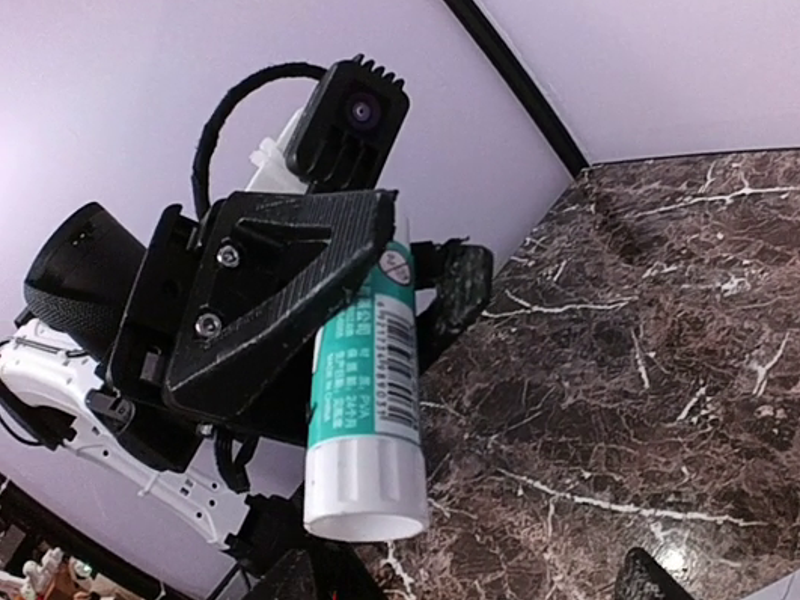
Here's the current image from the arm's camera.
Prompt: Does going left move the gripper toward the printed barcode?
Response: Yep

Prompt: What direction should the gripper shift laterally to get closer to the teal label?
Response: Left

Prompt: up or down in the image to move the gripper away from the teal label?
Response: Down

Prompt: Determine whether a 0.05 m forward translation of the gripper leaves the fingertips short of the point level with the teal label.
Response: Nope

